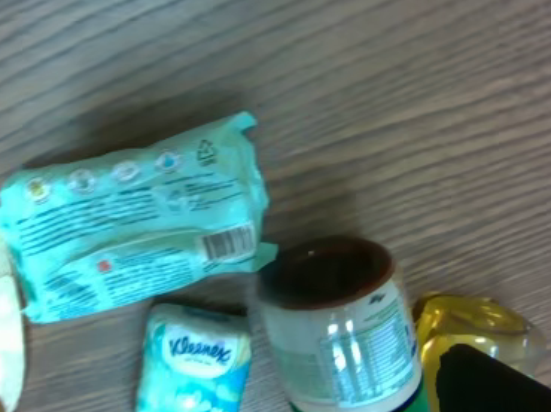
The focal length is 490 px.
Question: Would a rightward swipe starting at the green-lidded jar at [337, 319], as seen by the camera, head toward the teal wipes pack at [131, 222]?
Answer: no

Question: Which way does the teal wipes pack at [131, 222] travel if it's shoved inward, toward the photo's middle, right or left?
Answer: right

